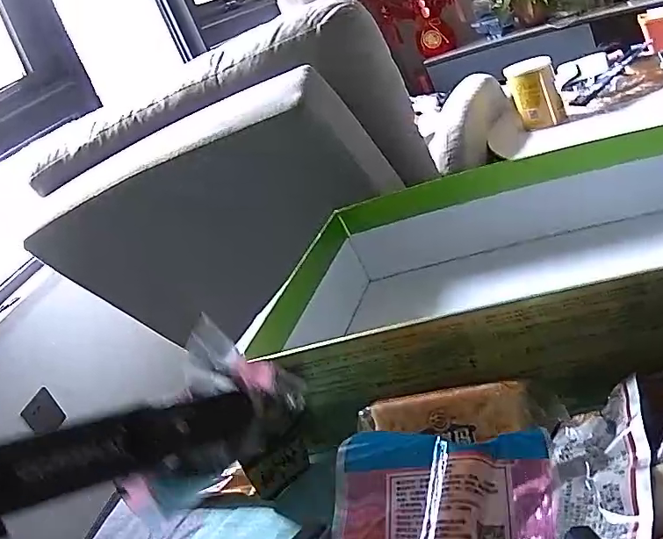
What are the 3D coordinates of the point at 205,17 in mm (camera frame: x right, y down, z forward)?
(-459, -883, 2143)

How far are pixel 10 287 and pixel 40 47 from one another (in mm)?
638

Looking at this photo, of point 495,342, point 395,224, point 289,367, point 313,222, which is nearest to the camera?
point 495,342

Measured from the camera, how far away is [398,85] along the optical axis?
2.818 feet

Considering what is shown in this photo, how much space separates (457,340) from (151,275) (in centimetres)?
77.9

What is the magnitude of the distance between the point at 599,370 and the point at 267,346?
19.1 cm

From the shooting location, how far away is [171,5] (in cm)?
202.6

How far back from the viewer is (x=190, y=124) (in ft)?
2.612

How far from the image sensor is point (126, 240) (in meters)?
0.928

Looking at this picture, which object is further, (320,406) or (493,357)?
(320,406)

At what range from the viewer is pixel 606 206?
17.65 inches

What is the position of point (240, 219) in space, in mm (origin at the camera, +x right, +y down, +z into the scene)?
(-123, -69, 872)

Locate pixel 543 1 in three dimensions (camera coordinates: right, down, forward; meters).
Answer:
(0.772, -1.082, 2.321)

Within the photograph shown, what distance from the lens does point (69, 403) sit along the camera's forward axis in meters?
1.302

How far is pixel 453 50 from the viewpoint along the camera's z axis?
8.422 ft

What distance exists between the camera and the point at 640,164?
0.426 meters

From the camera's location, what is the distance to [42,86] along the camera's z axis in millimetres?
1510

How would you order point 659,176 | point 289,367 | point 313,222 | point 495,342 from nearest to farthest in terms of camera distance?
point 495,342 < point 289,367 < point 659,176 < point 313,222

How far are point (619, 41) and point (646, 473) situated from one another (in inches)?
96.20

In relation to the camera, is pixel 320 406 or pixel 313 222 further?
pixel 313 222

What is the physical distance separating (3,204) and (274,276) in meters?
0.819

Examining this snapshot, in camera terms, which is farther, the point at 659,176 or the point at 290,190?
the point at 290,190

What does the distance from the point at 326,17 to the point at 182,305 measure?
524 millimetres
